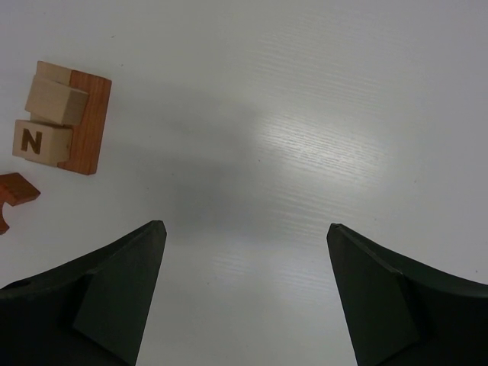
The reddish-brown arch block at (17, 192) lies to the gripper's left.
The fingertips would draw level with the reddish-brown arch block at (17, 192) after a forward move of 9.2 cm.
